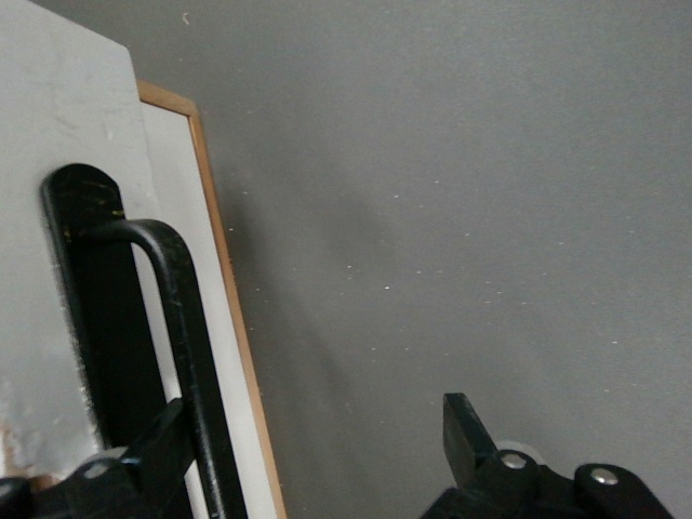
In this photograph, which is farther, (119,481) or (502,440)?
(502,440)

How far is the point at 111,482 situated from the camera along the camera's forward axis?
9.8cm

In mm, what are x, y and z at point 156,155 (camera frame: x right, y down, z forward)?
(-116, -66, 251)

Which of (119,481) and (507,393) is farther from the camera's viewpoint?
(507,393)

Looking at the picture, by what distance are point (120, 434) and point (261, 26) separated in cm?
25.6

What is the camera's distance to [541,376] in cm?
26.4

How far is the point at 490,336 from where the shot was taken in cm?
26.8

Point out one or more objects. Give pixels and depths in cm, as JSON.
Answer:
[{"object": "black bar handle", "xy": [185, 357], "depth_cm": 12.8}]

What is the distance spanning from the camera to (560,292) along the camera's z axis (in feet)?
0.831

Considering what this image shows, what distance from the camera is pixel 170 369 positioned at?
0.169 metres

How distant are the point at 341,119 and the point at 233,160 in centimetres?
8.3

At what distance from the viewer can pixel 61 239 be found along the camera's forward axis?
0.133 metres

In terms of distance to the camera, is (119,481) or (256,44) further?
(256,44)

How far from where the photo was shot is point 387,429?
0.297 meters

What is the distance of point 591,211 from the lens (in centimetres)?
24.2

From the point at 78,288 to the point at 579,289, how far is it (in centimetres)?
25.4

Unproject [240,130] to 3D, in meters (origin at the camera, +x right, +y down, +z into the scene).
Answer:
(-0.076, -0.094, 0.292)

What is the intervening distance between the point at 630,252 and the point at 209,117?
0.286 meters
